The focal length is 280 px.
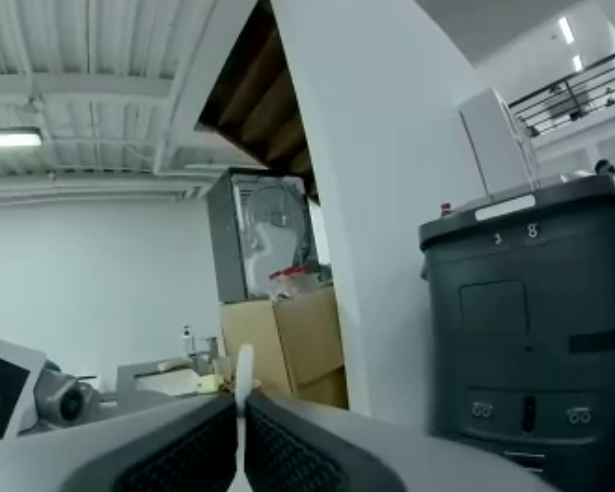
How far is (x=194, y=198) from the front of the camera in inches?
148.94

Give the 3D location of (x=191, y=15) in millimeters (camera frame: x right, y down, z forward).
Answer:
(-675, -1513, 1463)

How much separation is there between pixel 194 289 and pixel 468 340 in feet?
11.226

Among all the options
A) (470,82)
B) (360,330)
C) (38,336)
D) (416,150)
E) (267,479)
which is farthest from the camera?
(38,336)

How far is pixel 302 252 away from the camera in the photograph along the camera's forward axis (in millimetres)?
1882

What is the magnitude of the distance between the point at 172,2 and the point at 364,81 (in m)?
1.335

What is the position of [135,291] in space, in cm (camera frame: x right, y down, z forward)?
(-213.1, 56.5, 308.8)

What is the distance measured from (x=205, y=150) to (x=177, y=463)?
329.4 cm

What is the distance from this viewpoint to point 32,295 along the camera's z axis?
93.91 inches

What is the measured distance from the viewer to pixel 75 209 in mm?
2875

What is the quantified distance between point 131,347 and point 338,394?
310.0cm

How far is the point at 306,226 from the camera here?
1.952 metres

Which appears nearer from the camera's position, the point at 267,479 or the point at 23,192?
the point at 267,479

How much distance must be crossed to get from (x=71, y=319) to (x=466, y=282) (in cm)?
379.1

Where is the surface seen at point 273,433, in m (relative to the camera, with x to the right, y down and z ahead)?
(-0.009, 0.062, 0.082)

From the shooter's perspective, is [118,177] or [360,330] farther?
[118,177]

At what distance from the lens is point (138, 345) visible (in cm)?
296.3

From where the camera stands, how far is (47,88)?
138.9 cm

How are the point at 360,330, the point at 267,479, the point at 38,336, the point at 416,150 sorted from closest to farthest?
1. the point at 267,479
2. the point at 360,330
3. the point at 416,150
4. the point at 38,336

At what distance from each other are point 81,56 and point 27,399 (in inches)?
95.16

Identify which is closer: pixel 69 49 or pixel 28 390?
pixel 28 390

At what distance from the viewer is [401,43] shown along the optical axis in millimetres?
1429

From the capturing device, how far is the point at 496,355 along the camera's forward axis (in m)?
0.602
